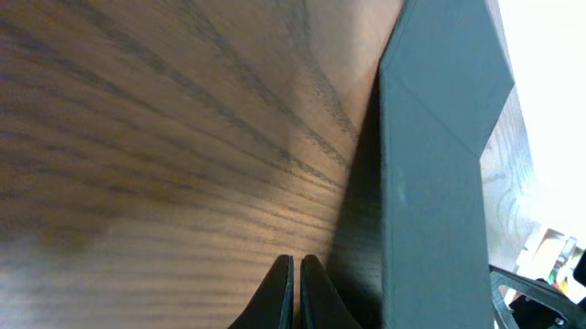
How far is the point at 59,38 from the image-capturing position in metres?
0.06

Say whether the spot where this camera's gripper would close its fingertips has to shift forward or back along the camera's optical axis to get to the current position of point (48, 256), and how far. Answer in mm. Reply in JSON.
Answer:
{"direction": "back", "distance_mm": 19}

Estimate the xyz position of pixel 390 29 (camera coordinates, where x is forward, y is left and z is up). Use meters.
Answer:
(0.135, -0.043, 0.062)

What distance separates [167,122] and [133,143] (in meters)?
0.01

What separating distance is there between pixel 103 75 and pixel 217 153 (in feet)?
0.13

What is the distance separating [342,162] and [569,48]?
0.25 m

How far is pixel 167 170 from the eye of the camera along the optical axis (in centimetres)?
8.9

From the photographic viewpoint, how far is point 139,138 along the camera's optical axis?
0.265ft

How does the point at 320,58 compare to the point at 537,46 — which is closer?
the point at 320,58

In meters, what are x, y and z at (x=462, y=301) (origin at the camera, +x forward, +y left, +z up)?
(0.178, -0.101, -0.082)

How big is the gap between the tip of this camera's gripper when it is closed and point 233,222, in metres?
0.03

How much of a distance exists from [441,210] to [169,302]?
0.474 feet

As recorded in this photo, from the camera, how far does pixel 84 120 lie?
7.1cm

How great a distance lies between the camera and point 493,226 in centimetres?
43.6

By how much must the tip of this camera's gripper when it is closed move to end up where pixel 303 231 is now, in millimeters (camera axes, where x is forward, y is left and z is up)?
(46, -5, 2)

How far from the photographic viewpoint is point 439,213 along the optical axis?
0.17 meters

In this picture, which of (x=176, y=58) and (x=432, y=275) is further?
(x=432, y=275)

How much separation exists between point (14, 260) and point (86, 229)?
1.5 centimetres

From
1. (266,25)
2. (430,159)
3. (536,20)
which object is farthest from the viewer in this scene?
(536,20)

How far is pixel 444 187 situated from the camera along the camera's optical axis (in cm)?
17.9

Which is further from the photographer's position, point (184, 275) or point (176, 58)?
point (184, 275)

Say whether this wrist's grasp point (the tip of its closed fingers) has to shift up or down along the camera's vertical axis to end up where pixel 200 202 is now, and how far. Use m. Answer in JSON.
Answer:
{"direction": "up", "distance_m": 0.021}

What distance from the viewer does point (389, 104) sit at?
0.444 ft

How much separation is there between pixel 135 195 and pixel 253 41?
58 mm

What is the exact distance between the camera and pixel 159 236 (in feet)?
0.31

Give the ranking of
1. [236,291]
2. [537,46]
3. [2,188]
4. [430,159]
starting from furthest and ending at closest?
1. [537,46]
2. [430,159]
3. [236,291]
4. [2,188]

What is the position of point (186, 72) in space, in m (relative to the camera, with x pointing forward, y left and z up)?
(0.083, 0.031, 0.026)
